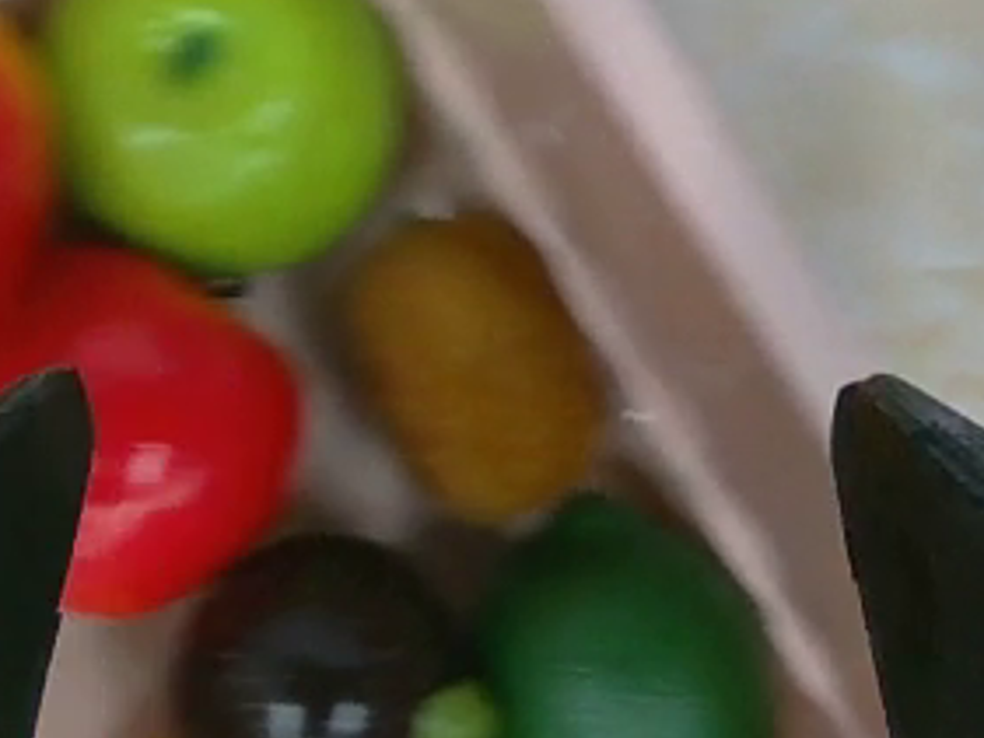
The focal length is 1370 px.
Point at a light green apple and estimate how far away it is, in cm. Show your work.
Location: (218, 82)
Endpoints: (62, 122), (396, 61)
Size in pixels = √((396 - 62)² + (122 - 61)²) = 340 px
Real size ≈ 7.1 cm
Distance = focal length × real size / size in pixels = 1370 × 7.1 / 340 = 28.6 cm
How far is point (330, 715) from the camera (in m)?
0.269
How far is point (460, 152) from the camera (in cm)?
30.9
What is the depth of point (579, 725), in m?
0.274
